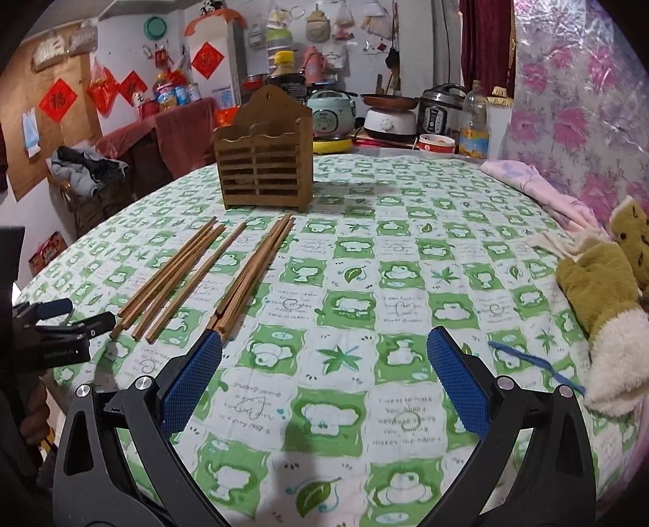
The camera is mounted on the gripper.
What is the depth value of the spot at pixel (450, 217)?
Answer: 337mm
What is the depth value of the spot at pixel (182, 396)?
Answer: 67mm
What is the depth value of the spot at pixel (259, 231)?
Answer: 319mm
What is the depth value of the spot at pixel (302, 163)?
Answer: 336mm
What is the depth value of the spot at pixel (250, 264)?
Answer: 250mm
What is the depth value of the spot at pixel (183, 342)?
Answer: 171mm
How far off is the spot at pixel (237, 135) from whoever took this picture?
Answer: 373mm
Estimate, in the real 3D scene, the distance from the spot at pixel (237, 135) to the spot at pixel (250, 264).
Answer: 261mm
